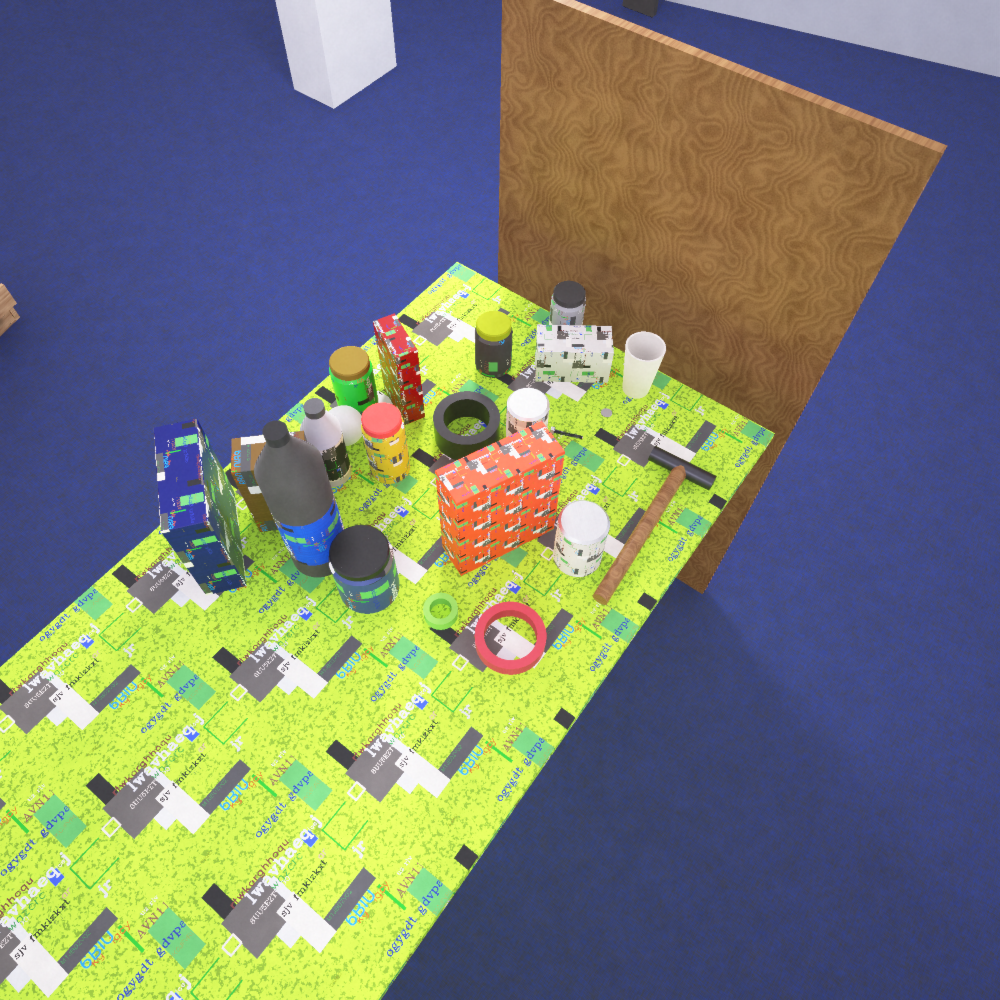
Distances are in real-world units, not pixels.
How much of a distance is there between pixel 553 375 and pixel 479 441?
21.0 centimetres

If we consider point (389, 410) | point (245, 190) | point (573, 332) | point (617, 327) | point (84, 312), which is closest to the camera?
point (389, 410)

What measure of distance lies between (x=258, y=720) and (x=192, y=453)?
0.374 m

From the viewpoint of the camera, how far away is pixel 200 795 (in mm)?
1033

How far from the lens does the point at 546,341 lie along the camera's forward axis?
1.350m

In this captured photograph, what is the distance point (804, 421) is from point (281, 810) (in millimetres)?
2024

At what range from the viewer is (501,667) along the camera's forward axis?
1.104m

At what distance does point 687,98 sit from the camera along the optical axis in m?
1.194

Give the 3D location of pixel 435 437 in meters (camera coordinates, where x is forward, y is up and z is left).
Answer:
(1.318, 0.104, 0.107)

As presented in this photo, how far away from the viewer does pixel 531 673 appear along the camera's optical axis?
3.692 feet

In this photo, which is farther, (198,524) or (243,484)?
(243,484)

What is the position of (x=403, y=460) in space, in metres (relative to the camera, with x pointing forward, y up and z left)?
(1.250, 0.062, 0.152)

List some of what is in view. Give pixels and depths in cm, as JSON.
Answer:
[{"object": "cup", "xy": [639, 369], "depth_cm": 131.4}]

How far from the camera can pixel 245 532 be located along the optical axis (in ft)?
4.062

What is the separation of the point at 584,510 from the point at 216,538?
0.507 m

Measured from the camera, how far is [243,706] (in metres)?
1.095

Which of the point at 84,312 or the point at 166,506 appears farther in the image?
the point at 84,312

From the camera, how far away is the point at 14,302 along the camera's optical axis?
8.332 feet
